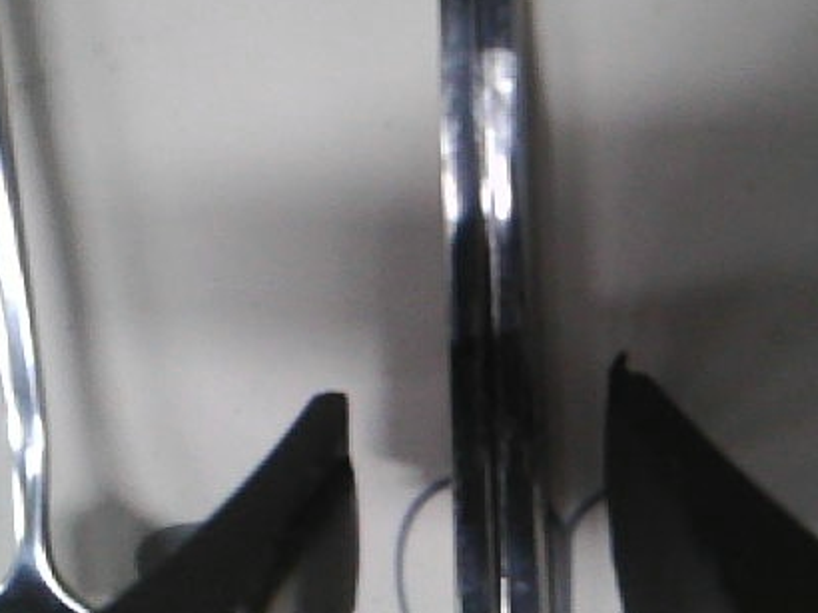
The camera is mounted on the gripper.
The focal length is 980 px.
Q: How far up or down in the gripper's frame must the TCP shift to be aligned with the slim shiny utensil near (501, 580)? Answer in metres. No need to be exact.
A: You'd move 0.03 metres down.
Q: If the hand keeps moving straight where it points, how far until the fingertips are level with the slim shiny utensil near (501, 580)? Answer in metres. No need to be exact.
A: It's 0.01 metres.
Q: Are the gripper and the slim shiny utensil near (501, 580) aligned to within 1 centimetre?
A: no
